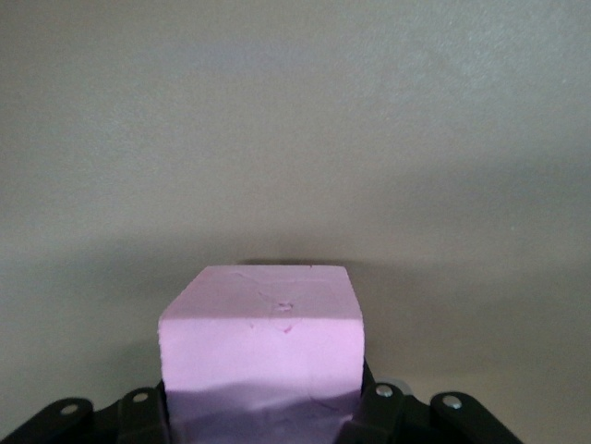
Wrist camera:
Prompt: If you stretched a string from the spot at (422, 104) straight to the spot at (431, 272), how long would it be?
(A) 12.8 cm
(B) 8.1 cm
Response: (B) 8.1 cm

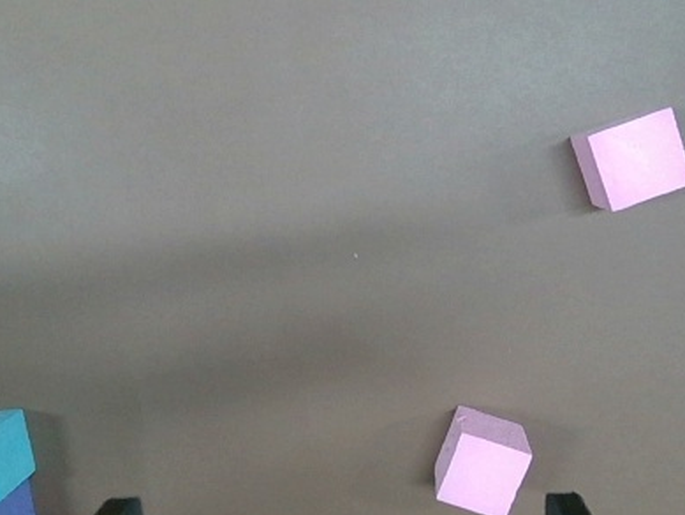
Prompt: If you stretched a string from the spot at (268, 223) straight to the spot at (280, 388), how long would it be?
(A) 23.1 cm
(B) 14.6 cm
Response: (B) 14.6 cm

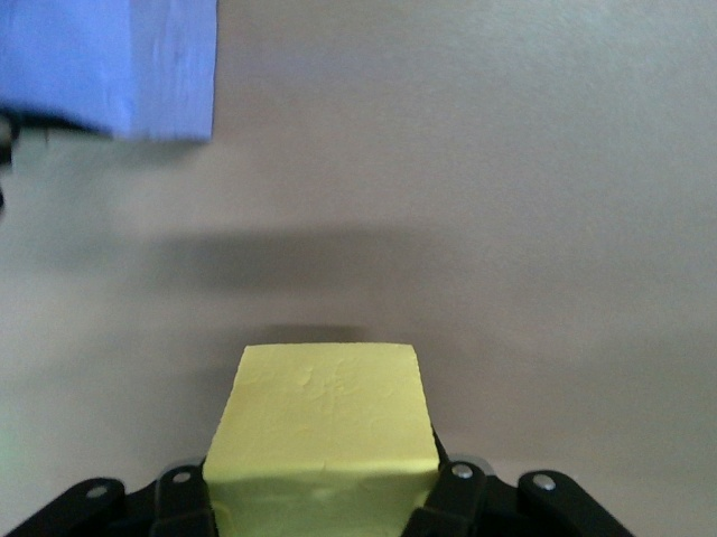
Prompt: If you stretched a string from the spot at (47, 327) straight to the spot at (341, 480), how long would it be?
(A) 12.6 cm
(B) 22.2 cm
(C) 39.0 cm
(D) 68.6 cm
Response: (B) 22.2 cm

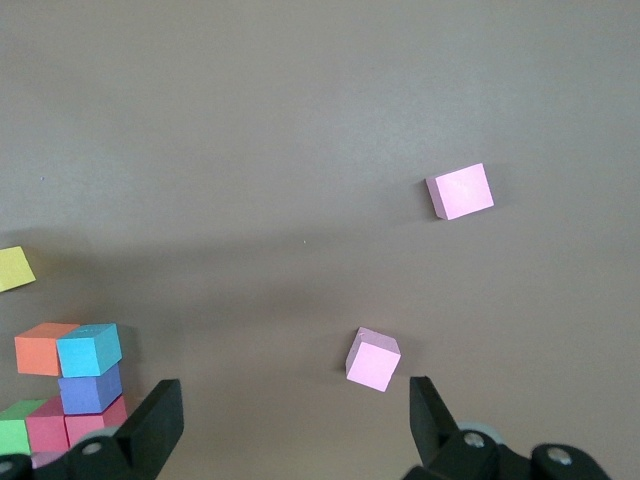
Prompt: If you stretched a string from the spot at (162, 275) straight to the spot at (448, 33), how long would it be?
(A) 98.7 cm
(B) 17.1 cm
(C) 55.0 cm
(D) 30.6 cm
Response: (C) 55.0 cm

